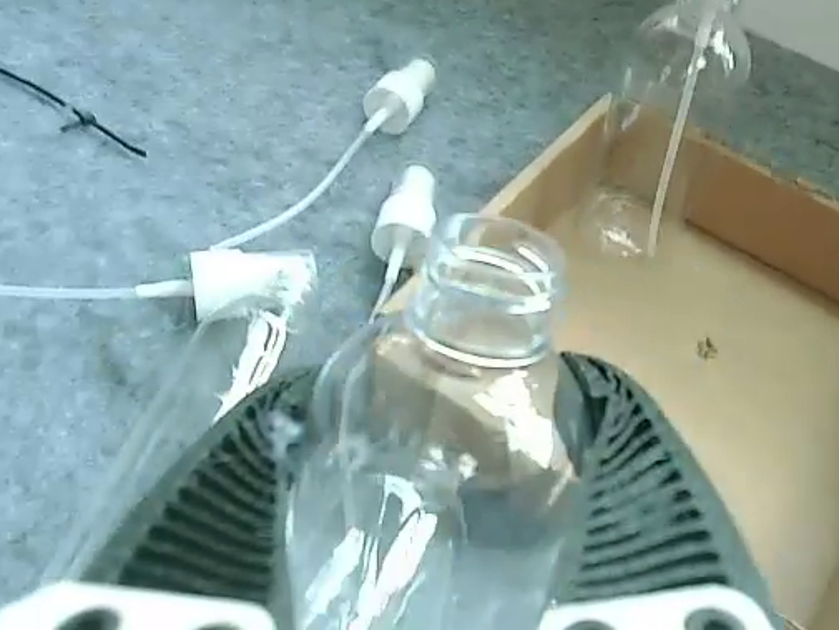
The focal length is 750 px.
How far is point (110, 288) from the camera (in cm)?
26.0
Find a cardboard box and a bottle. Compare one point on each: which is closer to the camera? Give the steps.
Cardboard box: at (801, 334), depth ≈ 28.6 cm
Bottle: at (690, 52), depth ≈ 24.3 cm
Depths: 24.3 < 28.6
Answer: bottle
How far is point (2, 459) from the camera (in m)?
0.217
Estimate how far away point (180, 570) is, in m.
0.079
